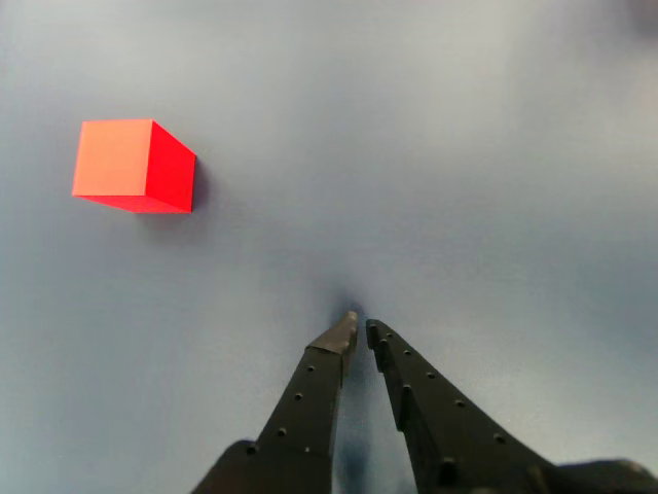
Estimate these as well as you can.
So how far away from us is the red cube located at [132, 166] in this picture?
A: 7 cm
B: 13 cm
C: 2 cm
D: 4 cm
B

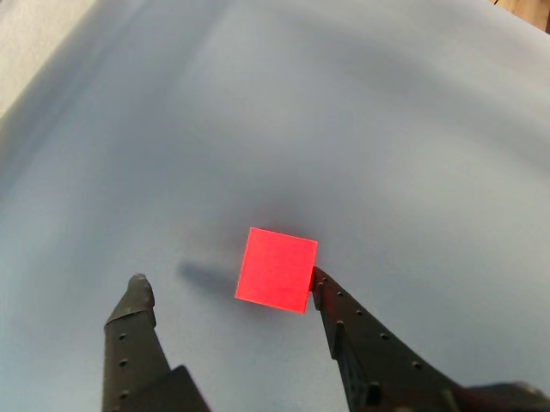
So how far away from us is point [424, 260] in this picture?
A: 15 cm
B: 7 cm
A

